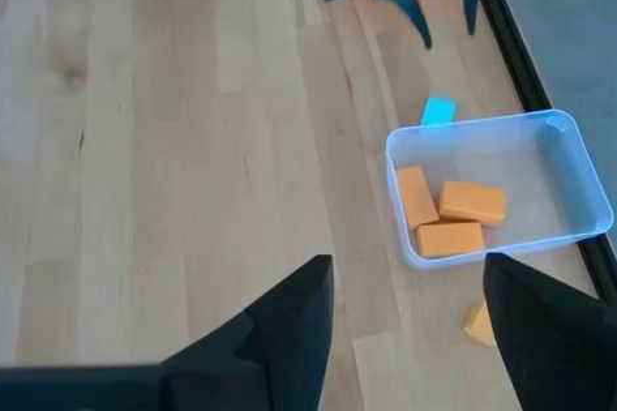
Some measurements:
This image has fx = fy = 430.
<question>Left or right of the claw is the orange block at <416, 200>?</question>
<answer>Right</answer>
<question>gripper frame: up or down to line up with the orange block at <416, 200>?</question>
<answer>Down</answer>
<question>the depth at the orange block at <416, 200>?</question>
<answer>Approximately 16.7 in</answer>
